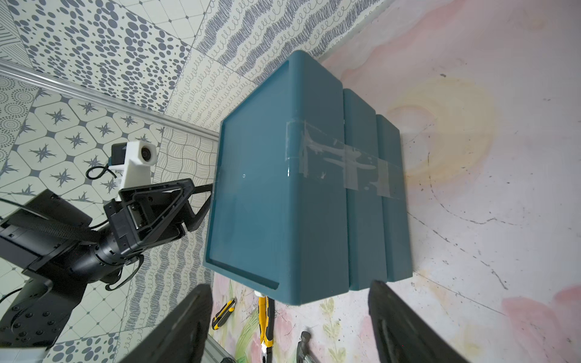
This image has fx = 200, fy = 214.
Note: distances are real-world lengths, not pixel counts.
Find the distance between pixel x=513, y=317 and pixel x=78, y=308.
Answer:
Looks like 36.2 inches.
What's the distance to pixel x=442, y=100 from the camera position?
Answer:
Close to 11.3 inches.
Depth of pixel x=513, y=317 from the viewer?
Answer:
Maybe 8.0 inches.
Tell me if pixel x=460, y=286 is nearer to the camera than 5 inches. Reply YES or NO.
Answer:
NO.
